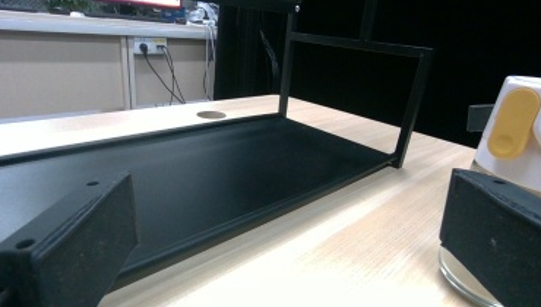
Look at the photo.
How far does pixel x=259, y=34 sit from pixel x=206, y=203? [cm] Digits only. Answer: 151.5
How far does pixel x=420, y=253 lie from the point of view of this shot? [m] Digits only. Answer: 0.248
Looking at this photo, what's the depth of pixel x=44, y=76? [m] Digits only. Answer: 1.327
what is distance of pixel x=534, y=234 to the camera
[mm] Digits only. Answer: 66
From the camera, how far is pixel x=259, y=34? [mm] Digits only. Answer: 1635
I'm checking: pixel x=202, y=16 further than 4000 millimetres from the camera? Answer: no
